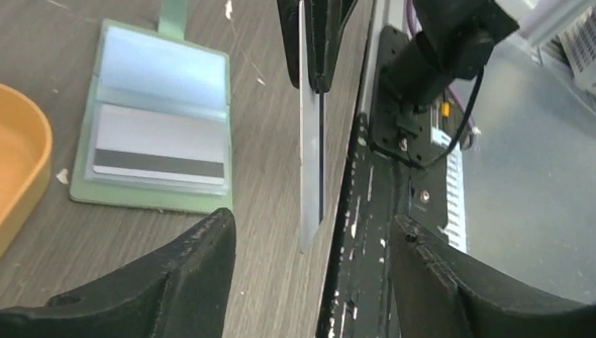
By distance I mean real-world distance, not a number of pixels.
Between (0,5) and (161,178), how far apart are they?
0.178 metres

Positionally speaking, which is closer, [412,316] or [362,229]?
[412,316]

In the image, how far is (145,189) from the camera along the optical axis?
11.52 inches

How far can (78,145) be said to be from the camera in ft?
0.971

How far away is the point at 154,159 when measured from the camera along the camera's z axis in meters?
0.302

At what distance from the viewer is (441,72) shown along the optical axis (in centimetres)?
41.2

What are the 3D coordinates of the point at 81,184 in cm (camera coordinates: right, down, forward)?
(-13.5, 1.0, 27.8)

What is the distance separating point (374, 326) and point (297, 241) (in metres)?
0.085

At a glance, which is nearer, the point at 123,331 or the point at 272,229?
the point at 123,331

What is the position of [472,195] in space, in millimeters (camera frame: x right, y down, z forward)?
(181, 28, 446)

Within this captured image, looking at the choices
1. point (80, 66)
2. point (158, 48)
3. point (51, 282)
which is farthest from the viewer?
point (158, 48)

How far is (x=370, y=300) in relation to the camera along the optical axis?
331 mm

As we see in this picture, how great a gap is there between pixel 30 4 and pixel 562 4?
70.0cm

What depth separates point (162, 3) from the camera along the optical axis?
1.199 feet

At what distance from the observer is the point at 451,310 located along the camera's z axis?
0.078 meters

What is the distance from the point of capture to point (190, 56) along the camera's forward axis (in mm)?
362

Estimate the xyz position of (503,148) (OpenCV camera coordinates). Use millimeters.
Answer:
(250, -25, 518)

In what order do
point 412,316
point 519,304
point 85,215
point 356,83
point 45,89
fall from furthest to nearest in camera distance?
point 356,83, point 45,89, point 85,215, point 412,316, point 519,304

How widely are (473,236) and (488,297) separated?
14.75 inches

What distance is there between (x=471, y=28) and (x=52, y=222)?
34.4cm

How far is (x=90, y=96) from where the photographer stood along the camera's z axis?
0.313 meters

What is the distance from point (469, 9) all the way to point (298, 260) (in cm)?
24.6

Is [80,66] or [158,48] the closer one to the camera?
[80,66]
